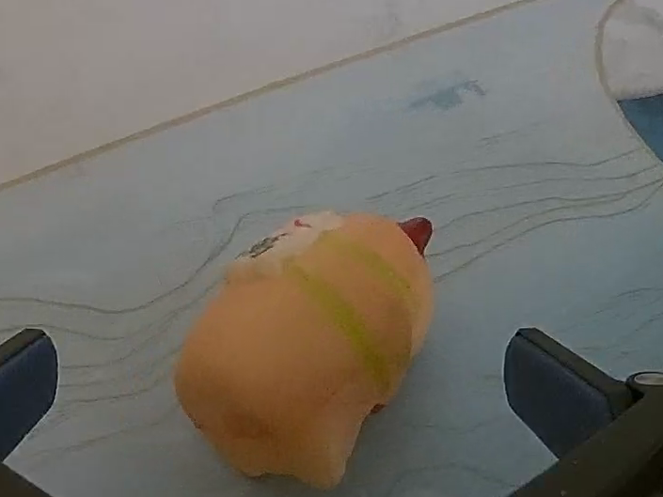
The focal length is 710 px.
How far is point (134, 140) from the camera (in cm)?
26.9
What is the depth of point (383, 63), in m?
0.301
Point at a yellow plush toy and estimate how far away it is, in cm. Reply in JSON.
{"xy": [313, 332], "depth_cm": 14.8}
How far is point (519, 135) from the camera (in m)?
0.263
